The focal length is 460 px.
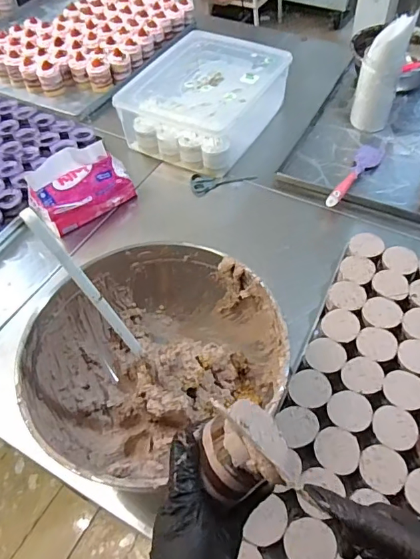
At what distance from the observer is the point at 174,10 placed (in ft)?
4.465

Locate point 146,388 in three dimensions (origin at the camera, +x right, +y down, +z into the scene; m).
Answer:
(-0.082, 0.141, 0.590)

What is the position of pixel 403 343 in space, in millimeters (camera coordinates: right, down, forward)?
(286, 95, 668)

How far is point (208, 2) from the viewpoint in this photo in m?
2.510

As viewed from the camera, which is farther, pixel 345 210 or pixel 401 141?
pixel 401 141

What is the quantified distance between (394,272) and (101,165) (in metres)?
0.592

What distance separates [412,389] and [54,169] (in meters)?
0.738

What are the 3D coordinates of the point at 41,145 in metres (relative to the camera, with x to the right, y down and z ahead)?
(-0.376, -0.300, 1.027)

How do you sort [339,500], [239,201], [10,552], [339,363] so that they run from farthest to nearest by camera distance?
1. [10,552]
2. [239,201]
3. [339,363]
4. [339,500]

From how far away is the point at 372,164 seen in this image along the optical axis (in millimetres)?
986

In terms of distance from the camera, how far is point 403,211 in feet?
2.928

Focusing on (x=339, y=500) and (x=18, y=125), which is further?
(x=18, y=125)

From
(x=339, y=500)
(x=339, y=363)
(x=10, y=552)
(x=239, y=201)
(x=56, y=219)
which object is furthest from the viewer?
(x=10, y=552)

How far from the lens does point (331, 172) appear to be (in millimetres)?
988

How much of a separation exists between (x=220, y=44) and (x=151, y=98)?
269 millimetres

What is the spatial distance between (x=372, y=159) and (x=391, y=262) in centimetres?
34.3

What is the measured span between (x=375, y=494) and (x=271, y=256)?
54.8cm

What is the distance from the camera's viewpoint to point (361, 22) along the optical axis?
84.87 inches

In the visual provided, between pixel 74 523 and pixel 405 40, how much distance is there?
1425 mm

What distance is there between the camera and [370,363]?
2.143 ft

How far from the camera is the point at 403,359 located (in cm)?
65.6

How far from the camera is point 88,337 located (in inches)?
27.87

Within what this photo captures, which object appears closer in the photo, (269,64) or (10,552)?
(269,64)
